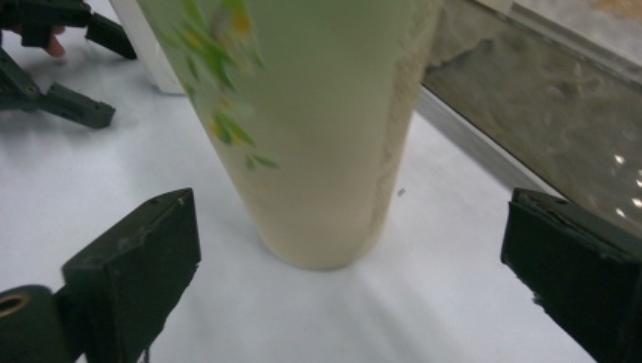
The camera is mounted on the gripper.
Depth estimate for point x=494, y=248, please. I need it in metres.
0.183 m.

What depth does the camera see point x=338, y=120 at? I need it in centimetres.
8.8 cm.

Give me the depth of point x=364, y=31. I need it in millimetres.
69 mm.

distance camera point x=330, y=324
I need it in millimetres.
168 mm.

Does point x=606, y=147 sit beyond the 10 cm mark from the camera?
Yep.

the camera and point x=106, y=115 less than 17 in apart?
Yep.

